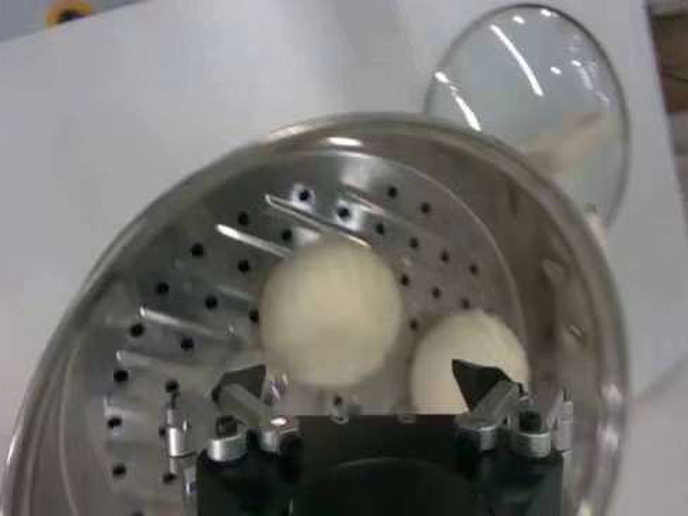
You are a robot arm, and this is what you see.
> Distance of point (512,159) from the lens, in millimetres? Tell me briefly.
Point (512,159) lies at roughly 215 mm from the camera.
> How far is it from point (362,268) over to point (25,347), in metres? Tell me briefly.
The actual distance between point (362,268) and point (25,347) is close to 0.264 m.
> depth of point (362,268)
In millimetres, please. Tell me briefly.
Looking through the camera, point (362,268) is about 228 mm away.
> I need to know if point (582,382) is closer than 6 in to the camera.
no
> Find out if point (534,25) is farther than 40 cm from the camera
yes
